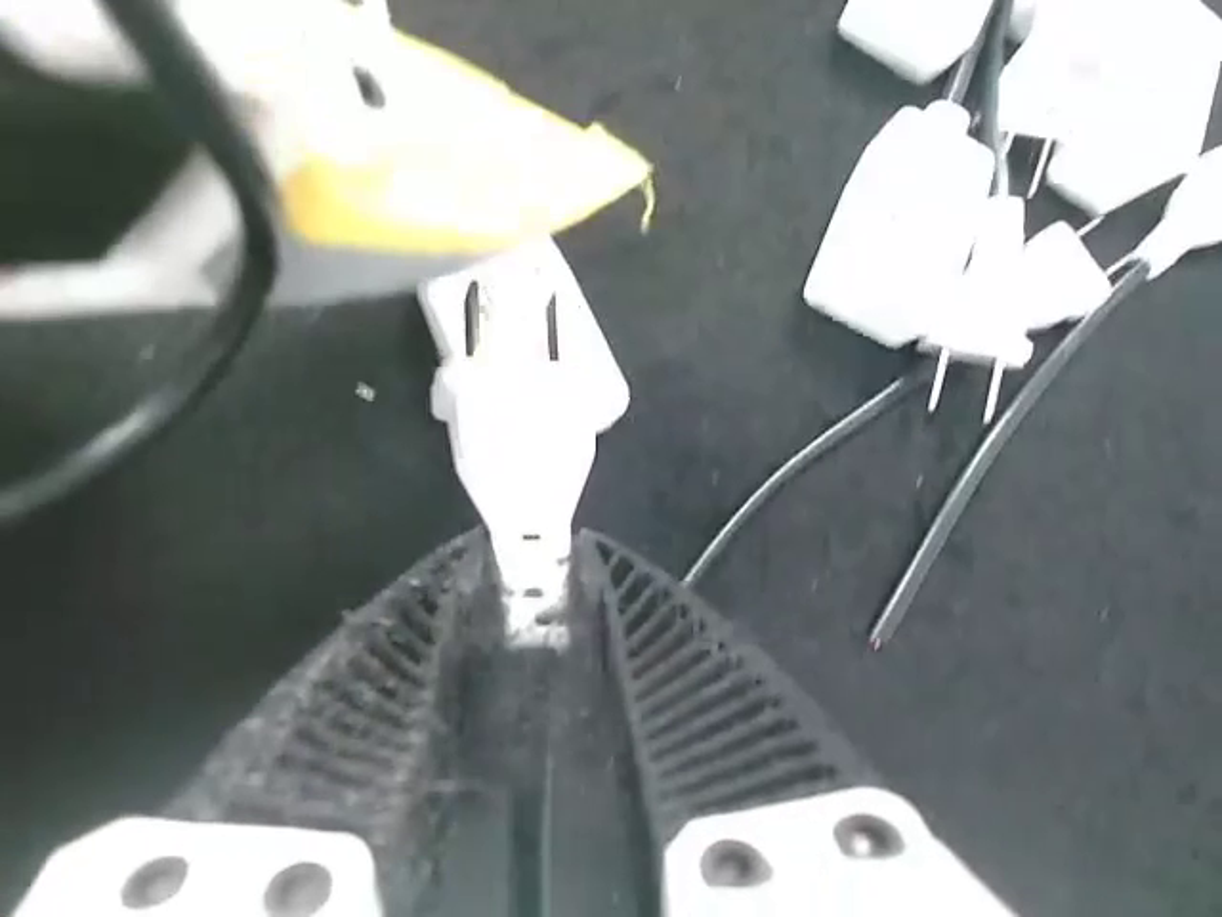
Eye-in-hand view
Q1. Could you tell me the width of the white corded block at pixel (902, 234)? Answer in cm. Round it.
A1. Looks like 3cm.

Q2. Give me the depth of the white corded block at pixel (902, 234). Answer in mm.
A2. Roughly 199mm from the viewpoint.

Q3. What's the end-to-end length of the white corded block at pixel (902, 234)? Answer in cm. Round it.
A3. It measures roughly 6cm.

